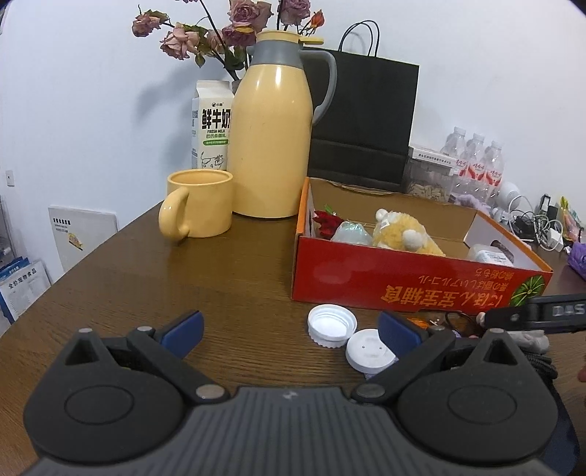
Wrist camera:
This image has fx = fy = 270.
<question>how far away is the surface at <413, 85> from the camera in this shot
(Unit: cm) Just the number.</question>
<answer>43.5</answer>
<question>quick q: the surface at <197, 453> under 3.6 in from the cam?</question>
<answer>yes</answer>
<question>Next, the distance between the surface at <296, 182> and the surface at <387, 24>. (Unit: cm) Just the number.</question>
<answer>48.4</answer>
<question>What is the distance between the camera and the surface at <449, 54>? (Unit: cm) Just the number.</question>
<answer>47.2</answer>
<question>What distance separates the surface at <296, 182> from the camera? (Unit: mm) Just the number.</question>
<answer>430</answer>
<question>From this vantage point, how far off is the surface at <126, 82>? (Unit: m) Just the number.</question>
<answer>0.580</answer>
